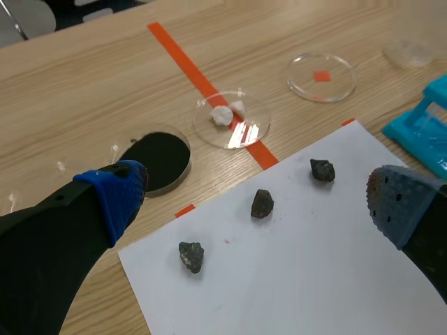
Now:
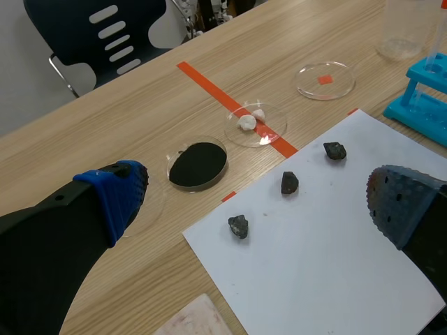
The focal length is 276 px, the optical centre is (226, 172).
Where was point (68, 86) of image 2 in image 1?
[16, 26]
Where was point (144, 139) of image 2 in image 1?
[89, 116]
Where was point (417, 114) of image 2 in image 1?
[421, 138]
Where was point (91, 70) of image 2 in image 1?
[49, 10]
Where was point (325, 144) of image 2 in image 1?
[312, 161]
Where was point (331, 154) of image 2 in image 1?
[318, 174]
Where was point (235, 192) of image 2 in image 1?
[193, 206]
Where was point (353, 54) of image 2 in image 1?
[357, 51]
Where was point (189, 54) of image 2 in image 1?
[165, 13]
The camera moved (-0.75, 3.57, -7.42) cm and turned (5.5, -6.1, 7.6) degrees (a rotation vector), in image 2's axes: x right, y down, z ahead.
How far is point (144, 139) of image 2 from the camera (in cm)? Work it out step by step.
Same point in image 1: (89, 116)
Lens distortion: small
With the camera's turn undone = (89, 116) rotated by (-5.5, 6.1, -7.6) degrees = (121, 161)
Disparity in x = 121 - 144 = -23 px
Pixels from centre = 121 - 226 = -105 px
Depth = (focal length · move right - pixels from centre · move ahead) / disparity = (276 · (-0.75) - (-105) · (-7.42)) / (-23) = (-207 - 779.1) / (-23) = -986.1 / (-23) = 42.9 cm
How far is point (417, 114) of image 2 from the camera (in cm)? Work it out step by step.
Same point in image 1: (421, 138)
Lens distortion: small
With the camera's turn undone = (421, 138) rotated by (-5.5, 6.1, -7.6) degrees = (461, 134)
Disparity in x = 461 - 417 = 44 px
Pixels from centre = 461 - 226 = 235 px
Depth = (focal length · move right - pixels from centre · move ahead) / disparity = (276 · (-0.75) - 235 · (-7.42)) / 44 = (-207 - (-1743.7)) / 44 = 1536.7 / 44 = 34.9 cm
